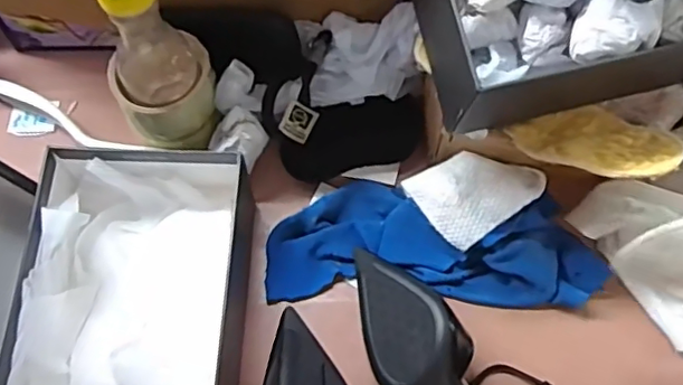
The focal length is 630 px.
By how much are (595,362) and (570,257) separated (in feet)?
0.292

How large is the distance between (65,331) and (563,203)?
1.419ft

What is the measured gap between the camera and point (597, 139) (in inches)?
18.79

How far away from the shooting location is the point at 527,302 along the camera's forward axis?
1.735 ft

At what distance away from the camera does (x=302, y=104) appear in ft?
1.742

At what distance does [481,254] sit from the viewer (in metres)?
0.527

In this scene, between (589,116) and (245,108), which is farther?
(245,108)

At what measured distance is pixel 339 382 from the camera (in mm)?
404

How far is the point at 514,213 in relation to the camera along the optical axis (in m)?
0.514

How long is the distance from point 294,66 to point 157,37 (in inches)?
4.84

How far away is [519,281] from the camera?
526mm

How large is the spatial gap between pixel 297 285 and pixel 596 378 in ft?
0.842

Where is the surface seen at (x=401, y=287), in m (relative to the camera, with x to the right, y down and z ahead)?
(0.047, 0.075, 0.487)

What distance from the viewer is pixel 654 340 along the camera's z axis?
52.0 cm

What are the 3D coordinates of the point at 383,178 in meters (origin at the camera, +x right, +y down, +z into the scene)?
(0.039, -0.011, 0.584)

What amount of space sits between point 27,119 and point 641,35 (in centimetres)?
52.9

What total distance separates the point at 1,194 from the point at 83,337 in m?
0.135

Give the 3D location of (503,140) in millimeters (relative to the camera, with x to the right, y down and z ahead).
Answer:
(122, -37, 486)

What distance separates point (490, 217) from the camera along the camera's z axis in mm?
516
